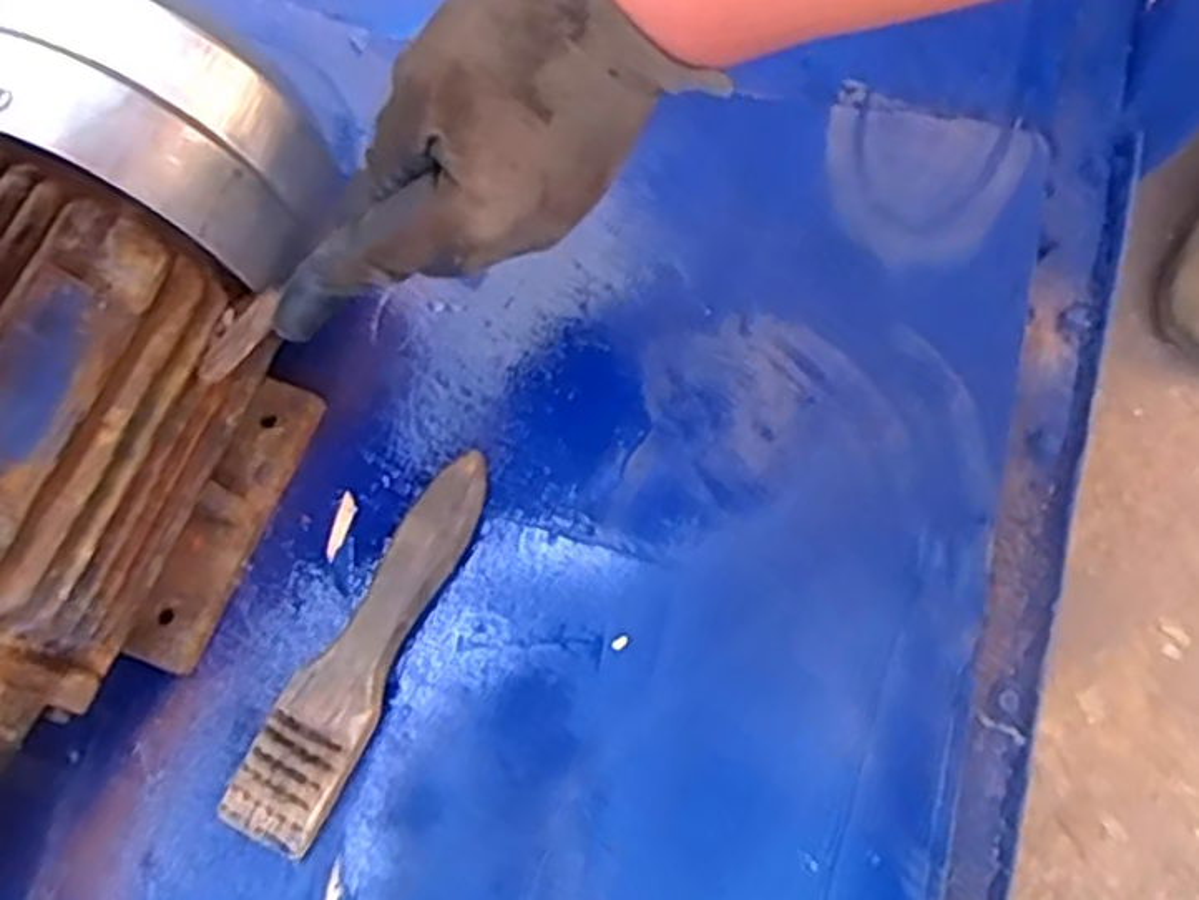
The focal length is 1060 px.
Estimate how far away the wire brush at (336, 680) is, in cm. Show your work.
Edge pixels: (478, 450), (253, 841)
Physical size parallel to the image plane ≈ 19.9 cm
Size in pixels = √((478 − 253)² + (841 − 450)²) = 451 px
Distance from the camera = focal length × physical size / size in pixels = 1060 × 19.9 / 451 = 46.8 cm
